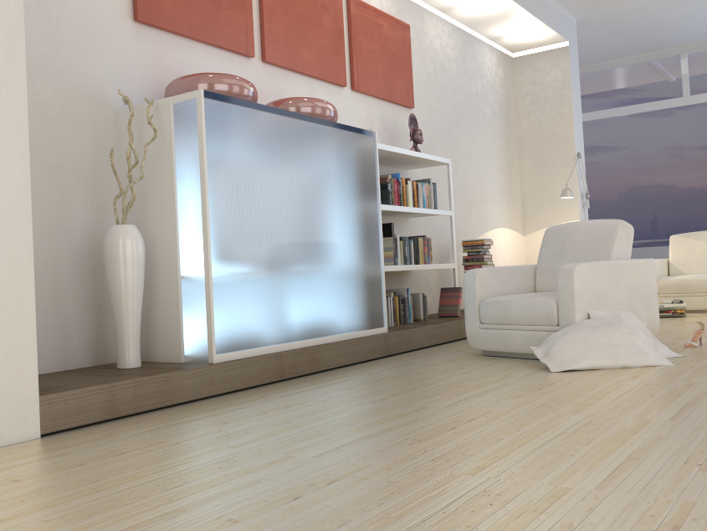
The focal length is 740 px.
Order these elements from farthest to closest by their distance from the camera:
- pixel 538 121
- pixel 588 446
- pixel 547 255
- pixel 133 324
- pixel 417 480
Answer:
pixel 538 121, pixel 547 255, pixel 133 324, pixel 588 446, pixel 417 480

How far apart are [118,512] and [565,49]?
8239mm

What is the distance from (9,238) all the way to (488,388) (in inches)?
85.9

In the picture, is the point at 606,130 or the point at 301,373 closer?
the point at 301,373

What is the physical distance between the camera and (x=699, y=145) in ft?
51.4

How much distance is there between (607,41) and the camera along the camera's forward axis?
1003 cm

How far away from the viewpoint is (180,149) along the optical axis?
388cm

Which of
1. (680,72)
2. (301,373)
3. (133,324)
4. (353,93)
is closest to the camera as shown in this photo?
(133,324)

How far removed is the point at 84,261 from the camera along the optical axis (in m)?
3.96

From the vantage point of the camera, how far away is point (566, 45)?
8806 millimetres

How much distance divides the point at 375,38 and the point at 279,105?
2.04 meters

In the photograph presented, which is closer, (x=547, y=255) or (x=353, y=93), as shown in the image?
(x=547, y=255)

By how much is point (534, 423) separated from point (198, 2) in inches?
135

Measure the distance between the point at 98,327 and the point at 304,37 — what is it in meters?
2.78

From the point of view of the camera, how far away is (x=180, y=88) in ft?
13.4

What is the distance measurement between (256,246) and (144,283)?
0.64 meters

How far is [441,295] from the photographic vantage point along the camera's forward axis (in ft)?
21.5

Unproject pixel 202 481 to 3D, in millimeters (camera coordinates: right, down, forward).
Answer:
(-435, 622, 2166)

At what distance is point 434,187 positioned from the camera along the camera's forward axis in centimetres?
642

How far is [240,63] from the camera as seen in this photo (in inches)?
198

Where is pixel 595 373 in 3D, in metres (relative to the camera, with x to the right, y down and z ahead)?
(1.25, 0.56, 3.82)

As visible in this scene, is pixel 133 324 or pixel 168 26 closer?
pixel 133 324

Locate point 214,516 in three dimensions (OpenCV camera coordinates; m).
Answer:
(-0.34, 0.61, 1.83)
